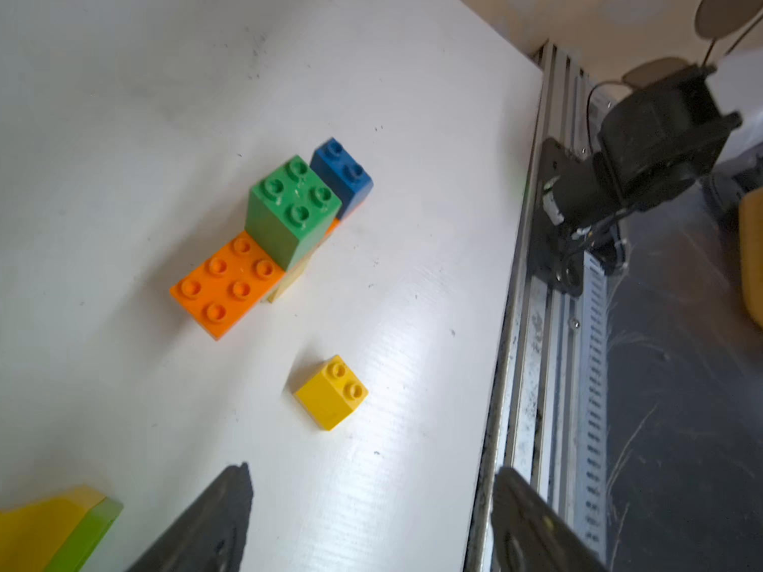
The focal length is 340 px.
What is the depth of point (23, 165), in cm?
19.8
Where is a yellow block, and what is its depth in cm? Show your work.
Position in the image: (334, 391)
Endpoints: (309, 412), (354, 374)
Apparent size = √((354 − 309)² + (412 − 374)²) = 59 px
Real size ≈ 3.7 cm
Distance from the camera = focal length × real size ÷ apparent size = 340 × 3.7 ÷ 59 = 21.3 cm
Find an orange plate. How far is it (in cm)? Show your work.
Position in the image: (223, 288)
Endpoints: (192, 316), (262, 249)
Apparent size = √((262 − 192)² + (316 − 249)²) = 97 px
Real size ≈ 4.7 cm
Distance from the camera = focal length × real size ÷ apparent size = 340 × 4.7 ÷ 97 = 16.5 cm
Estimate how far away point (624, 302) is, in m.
0.396
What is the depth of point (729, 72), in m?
0.272
